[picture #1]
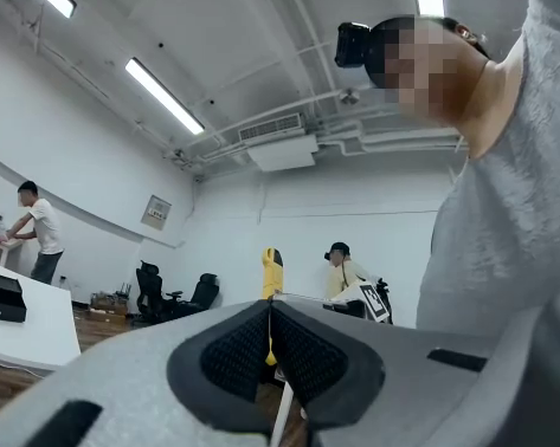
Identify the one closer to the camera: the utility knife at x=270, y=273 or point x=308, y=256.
utility knife at x=270, y=273

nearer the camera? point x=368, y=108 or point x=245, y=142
point x=368, y=108

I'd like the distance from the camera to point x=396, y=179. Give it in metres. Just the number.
1.99

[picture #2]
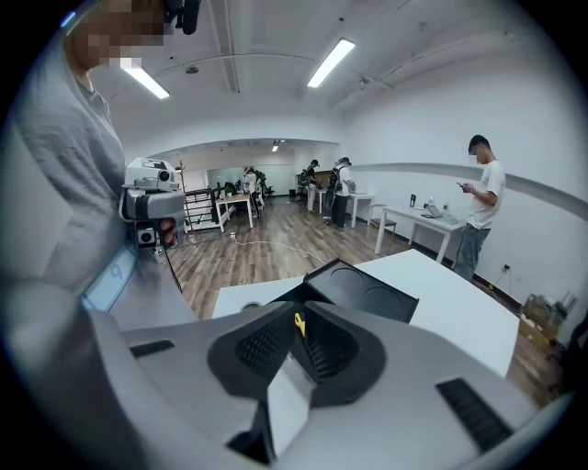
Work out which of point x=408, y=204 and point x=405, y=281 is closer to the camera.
point x=405, y=281

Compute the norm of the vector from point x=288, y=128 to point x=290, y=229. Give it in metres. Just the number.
2.30

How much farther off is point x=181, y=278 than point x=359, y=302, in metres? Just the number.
1.18

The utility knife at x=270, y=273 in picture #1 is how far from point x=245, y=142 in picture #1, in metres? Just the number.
2.20

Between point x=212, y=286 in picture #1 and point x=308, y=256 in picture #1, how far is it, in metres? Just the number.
1.30

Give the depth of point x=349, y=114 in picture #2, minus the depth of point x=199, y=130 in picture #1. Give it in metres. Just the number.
0.82

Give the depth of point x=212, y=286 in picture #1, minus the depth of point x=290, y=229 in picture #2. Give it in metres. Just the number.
-0.67

